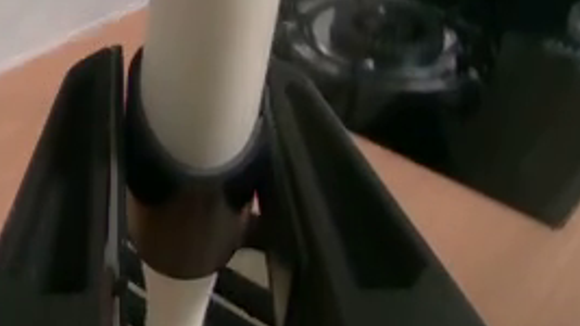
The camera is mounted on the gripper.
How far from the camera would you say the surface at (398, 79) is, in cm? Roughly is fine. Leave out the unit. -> 66
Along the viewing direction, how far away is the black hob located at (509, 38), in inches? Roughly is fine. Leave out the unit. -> 29
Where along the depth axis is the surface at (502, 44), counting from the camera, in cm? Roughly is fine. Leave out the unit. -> 73
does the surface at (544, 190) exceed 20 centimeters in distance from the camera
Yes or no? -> Yes.
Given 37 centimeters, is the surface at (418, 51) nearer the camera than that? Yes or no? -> No.
